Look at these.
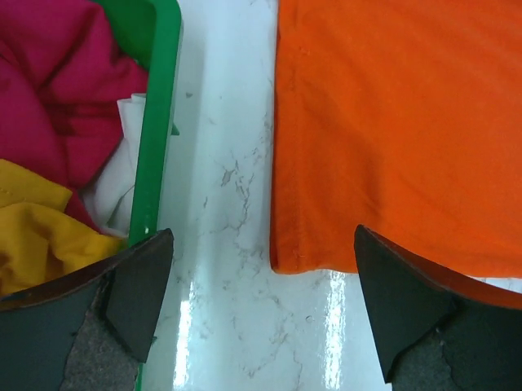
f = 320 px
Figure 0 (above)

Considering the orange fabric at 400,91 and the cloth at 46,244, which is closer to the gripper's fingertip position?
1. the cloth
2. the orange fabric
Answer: 1
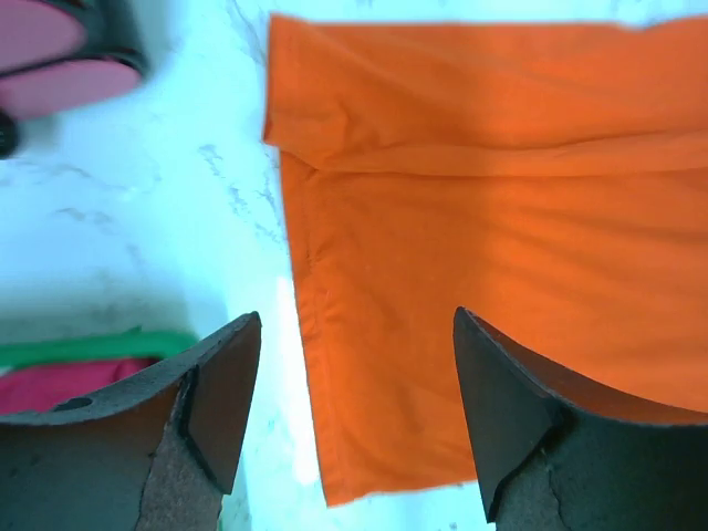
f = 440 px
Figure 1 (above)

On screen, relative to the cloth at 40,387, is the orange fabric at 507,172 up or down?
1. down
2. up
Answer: 2
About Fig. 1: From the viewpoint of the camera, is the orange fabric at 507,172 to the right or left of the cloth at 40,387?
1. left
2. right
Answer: 2
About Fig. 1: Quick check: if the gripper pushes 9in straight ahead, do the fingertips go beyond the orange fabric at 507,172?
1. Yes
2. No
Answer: 1
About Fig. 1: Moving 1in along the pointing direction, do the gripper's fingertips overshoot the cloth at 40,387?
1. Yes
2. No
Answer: 1
